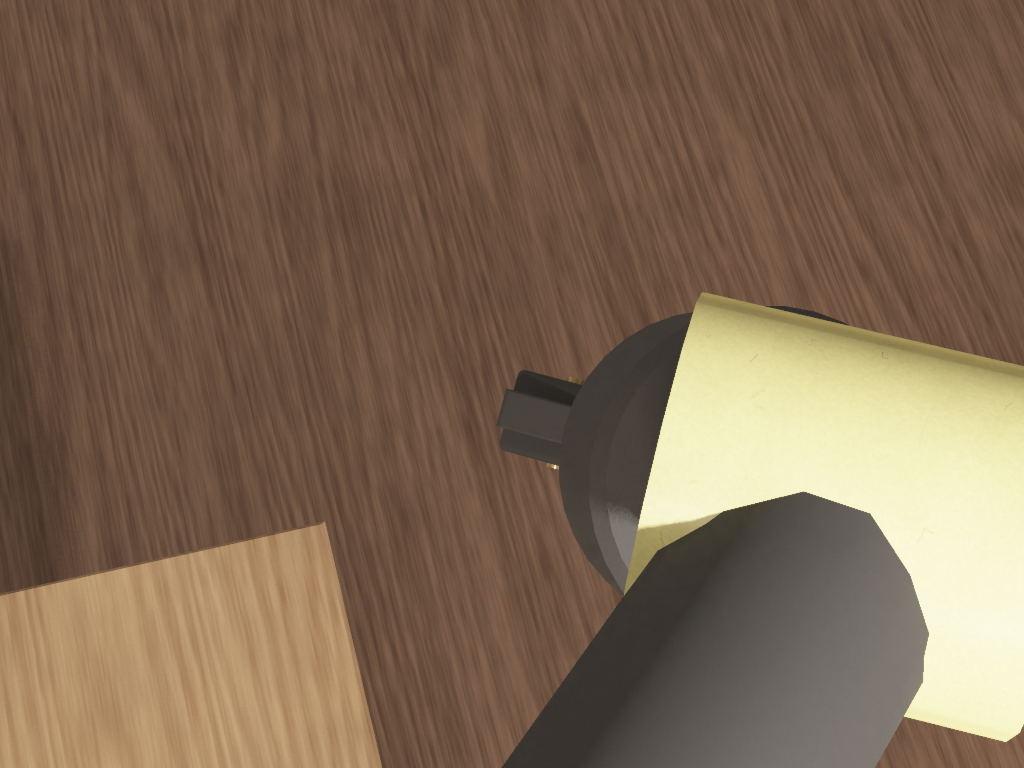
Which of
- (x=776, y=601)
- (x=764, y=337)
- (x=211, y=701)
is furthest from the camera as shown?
(x=211, y=701)

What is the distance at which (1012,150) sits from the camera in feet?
6.971

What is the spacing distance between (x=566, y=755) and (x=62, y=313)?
1783 millimetres

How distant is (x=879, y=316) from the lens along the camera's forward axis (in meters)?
2.036

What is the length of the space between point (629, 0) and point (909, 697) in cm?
192.1

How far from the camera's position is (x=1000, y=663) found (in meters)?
0.334

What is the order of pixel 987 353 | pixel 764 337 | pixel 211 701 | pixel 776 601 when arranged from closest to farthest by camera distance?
pixel 776 601 → pixel 764 337 → pixel 211 701 → pixel 987 353

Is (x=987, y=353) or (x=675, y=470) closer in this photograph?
(x=675, y=470)

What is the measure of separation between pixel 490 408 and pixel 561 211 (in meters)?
0.220

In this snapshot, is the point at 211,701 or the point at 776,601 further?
the point at 211,701

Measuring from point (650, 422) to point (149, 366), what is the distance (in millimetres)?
1615

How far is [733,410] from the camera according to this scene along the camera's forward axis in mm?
337

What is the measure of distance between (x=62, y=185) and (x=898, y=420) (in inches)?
72.26

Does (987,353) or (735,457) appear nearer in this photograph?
(735,457)

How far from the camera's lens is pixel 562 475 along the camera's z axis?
486 millimetres

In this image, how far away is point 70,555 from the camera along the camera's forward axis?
1916 mm

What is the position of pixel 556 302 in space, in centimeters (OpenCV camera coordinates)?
(4.1, -7.5, 204.0)

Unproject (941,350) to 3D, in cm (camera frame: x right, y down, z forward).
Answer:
(6.9, -0.5, 35.7)

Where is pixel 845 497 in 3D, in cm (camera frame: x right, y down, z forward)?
(5.0, 1.7, 33.3)

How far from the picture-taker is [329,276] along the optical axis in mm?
2052

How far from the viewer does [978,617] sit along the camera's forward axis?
33.2 centimetres

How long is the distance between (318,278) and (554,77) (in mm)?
318

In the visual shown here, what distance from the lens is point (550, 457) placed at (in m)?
0.569
